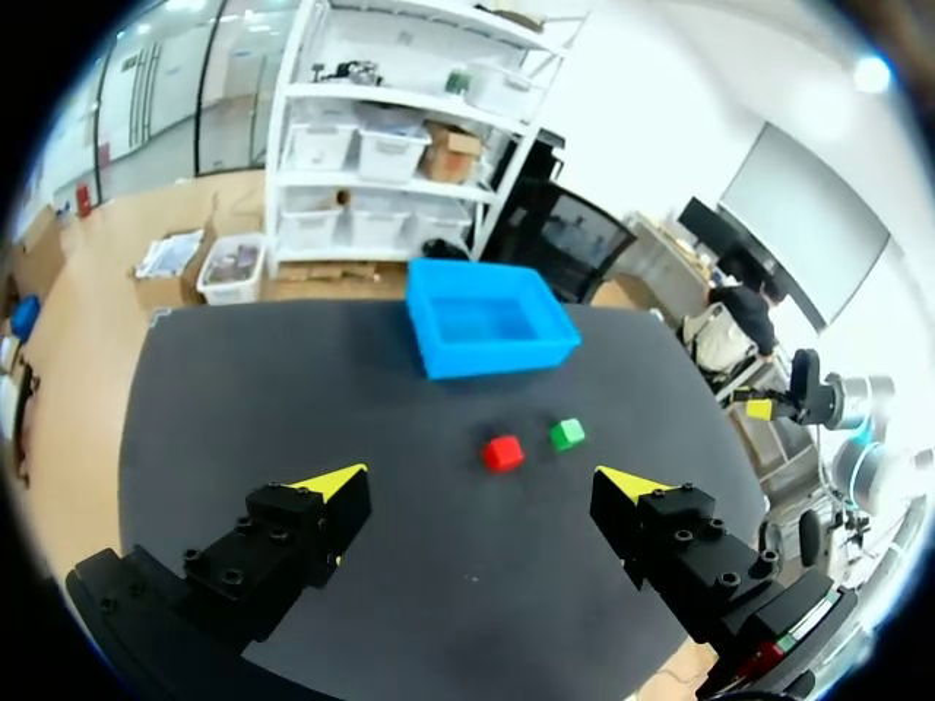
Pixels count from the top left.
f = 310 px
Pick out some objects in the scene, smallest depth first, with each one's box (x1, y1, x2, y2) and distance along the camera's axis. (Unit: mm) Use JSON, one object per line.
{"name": "red cube", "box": [482, 435, 524, 473], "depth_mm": 330}
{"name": "green cube", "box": [551, 418, 586, 451], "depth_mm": 378}
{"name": "blue plastic bin", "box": [406, 258, 580, 380], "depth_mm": 488}
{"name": "white plastic storage bin", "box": [286, 111, 359, 171], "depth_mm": 913}
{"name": "white plastic storage bin", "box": [359, 118, 431, 183], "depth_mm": 1008}
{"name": "white plastic storage bin", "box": [196, 234, 267, 305], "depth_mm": 1047}
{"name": "white metal shelf", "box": [276, 164, 497, 204], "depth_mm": 1056}
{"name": "white plastic storage bin", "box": [278, 188, 343, 251], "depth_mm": 1138}
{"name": "cardboard box", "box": [421, 123, 482, 184], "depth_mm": 1159}
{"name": "black office chair", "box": [482, 178, 636, 304], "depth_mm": 1193}
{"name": "white plastic storage bin", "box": [351, 193, 412, 248], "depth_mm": 1314}
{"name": "white plastic storage bin", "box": [411, 197, 472, 245], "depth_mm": 1506}
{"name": "black computer monitor", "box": [678, 197, 741, 257], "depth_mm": 2192}

